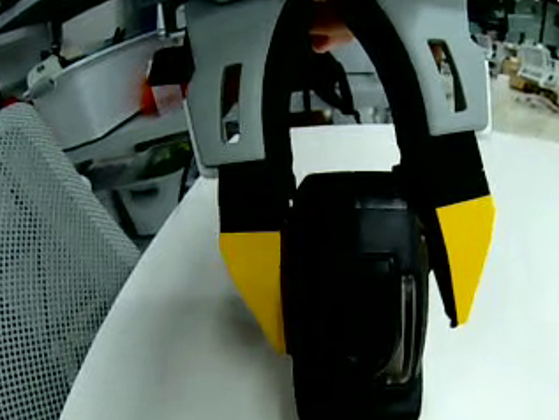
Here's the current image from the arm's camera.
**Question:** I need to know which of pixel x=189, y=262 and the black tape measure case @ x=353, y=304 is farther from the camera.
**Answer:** pixel x=189, y=262

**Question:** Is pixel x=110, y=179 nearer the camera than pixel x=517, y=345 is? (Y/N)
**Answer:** N

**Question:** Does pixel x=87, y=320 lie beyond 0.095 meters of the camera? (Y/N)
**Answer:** Y

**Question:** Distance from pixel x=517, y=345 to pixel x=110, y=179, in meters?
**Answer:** 1.641 meters

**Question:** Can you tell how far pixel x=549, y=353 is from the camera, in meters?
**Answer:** 0.140 meters

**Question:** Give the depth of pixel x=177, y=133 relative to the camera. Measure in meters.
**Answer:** 1.110 meters

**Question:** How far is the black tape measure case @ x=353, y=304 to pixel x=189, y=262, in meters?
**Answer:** 0.170 meters

